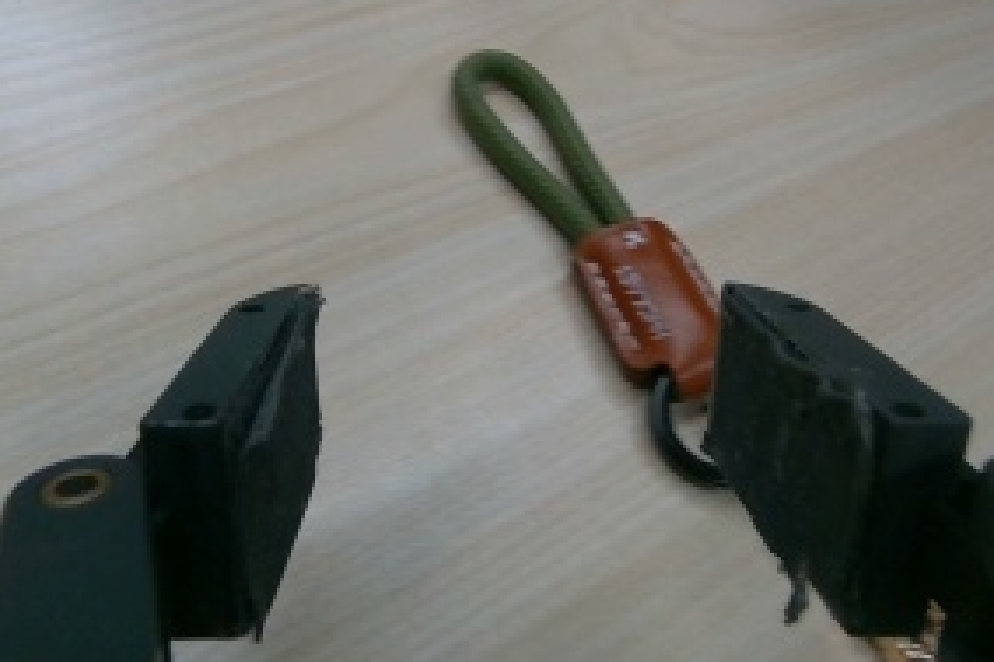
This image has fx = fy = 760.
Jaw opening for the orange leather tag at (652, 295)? 2.5cm
